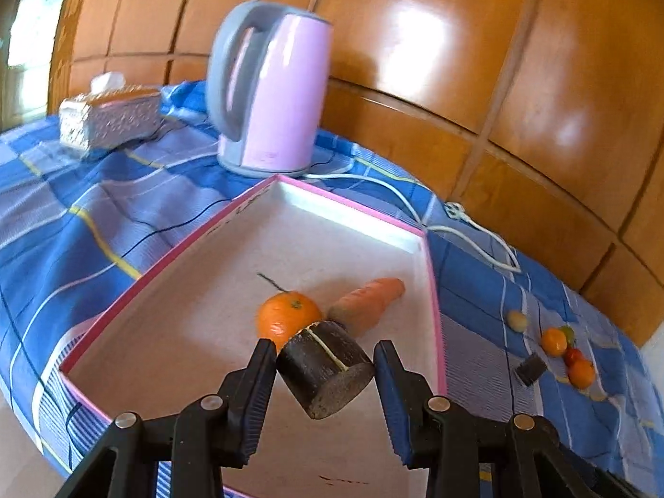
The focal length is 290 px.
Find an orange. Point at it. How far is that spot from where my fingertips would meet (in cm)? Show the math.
Where the fingertips would meet: at (322, 345), depth ≈ 13.1 cm
Orange: at (284, 314), depth ≈ 16.3 cm
Forward = object depth − fingertip depth = 16.3 − 13.1 = 3.2 cm
Right of the fingertips ≈ -2.1 cm
Down from the fingertips ≈ -0.9 cm
Distance = √(forward² + right² + down²) = √(3.2² + (-2.1)² + (-0.9)²) = 3.9 cm
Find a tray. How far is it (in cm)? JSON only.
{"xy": [164, 345], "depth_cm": 15.1}
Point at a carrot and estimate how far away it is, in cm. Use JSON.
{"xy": [359, 310], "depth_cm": 19.0}
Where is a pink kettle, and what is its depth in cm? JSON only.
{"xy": [268, 62], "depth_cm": 28.7}
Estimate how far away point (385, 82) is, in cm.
45.2
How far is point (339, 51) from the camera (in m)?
0.45
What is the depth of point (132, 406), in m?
0.12
